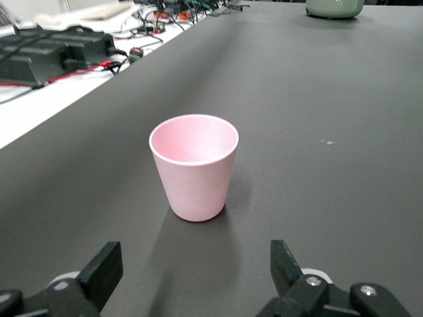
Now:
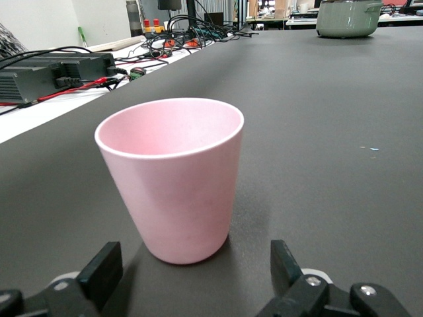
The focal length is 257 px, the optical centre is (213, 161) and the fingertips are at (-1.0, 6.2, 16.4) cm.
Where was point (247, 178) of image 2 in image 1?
[237, 164]
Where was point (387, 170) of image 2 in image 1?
[335, 161]
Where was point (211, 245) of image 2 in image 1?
[214, 211]
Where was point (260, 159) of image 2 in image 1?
[246, 148]
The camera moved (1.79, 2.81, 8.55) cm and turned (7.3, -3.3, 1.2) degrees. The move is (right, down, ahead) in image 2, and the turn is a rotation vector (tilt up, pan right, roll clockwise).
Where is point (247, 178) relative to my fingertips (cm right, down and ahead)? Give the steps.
Same point in image 1: (237, 164)
Lens distortion: small
Without the rotation = (237, 164) rotated by (-7.3, 3.3, -1.2) degrees = (253, 196)
Parallax in y = 196 - 178 = 18 px
Pixels from centre = 196 - 161 = 35 px
Depth = (focal length * move down - pixels from centre * move ahead) / parallax = (257 * 2.81 - 35 * 8.55) / 18 = (722.17 - 299.25) / 18 = 422.92 / 18 = 23.5 cm
Right of the camera = (x - centre x) * depth / focal length = (247 - 213) * 23.5 / 257 = 3.1 cm
Down from the camera = (y - centre y) * depth / focal length = (178 - 161) * 23.5 / 257 = 1.6 cm
Offset = (right, down, depth) - fingertips = (3.1, 1.6, 23.5) - (-1.0, 6.2, 16.4) = (4.1, -4.6, 7.1) cm
Between the fingers? no
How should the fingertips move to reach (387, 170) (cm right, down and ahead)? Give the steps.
Same point in image 1: (335, 161)
Lens distortion: small
Without the rotation = (335, 161) rotated by (-7.3, 3.3, -1.2) degrees = (355, 192)
Parallax in x = 355 - 387 = -32 px
Pixels from centre = 355 - 213 = 142 px
Depth = (focal length * move right - pixels from centre * move ahead) / parallax = (257 * 1.79 - 142 * 8.55) / (-32) = (460.03 - 1214.1) / (-32) = -754.07 / (-32) = 23.6 cm
Right of the camera ≈ 16.1 cm
Down from the camera ≈ 0.9 cm
Offset = (right, down, depth) - fingertips = (16.1, 0.9, 23.6) - (-1.0, 6.2, 16.4) = (17.1, -5.3, 7.2) cm
Between the fingers? no
